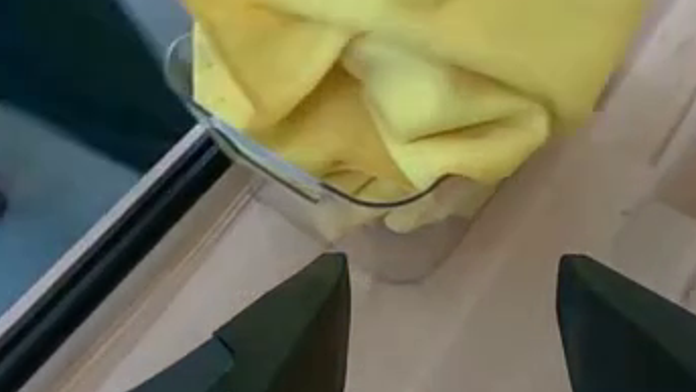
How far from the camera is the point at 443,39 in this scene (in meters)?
0.292

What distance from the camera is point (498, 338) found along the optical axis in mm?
355

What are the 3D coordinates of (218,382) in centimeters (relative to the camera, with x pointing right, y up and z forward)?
(-1.2, -1.8, 6.5)

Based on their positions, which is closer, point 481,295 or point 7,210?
point 481,295

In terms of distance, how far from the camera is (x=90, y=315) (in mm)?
403

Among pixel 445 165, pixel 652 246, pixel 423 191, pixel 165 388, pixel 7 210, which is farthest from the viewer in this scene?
pixel 7 210

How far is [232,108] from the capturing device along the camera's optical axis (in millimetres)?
363

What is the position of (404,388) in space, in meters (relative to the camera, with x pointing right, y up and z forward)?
(0.031, -0.102, 0.350)

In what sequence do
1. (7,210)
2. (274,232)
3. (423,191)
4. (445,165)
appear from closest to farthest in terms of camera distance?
(445,165)
(423,191)
(274,232)
(7,210)

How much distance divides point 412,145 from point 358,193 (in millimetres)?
53

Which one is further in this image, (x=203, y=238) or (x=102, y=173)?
(x=102, y=173)

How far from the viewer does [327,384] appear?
0.088 m

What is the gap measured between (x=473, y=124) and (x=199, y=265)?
0.636 feet

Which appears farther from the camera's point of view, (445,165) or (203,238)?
(203,238)

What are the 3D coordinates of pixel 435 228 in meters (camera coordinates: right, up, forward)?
(0.053, -0.020, 0.397)

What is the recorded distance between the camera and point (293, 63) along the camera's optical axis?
1.119ft

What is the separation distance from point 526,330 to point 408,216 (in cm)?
9.0

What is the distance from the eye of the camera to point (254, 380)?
2.58 inches

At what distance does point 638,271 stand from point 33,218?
1.482 meters

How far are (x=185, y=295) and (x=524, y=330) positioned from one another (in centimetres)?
19.8

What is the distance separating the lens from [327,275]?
9.4 cm

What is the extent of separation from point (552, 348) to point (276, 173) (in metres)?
0.174

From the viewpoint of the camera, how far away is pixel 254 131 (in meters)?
0.355
